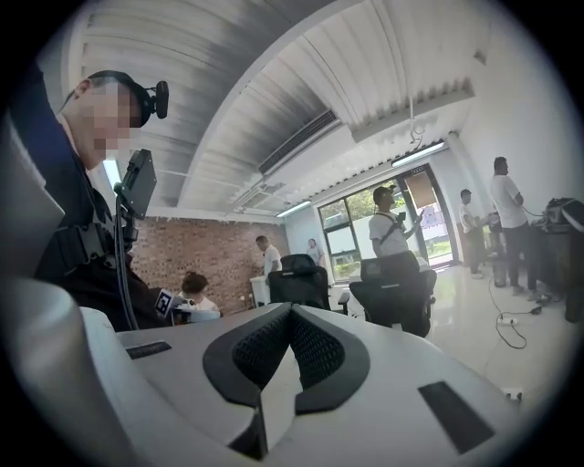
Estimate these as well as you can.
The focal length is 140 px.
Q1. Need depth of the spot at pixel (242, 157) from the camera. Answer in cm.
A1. 260.0cm

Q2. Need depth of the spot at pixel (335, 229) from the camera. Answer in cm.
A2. 522.1cm

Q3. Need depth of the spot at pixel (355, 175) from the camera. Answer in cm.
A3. 426.4cm

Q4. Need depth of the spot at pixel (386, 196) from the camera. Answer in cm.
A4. 153.6cm

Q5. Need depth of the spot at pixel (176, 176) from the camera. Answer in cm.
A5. 247.1cm

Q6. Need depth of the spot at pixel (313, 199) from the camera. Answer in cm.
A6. 529.9cm

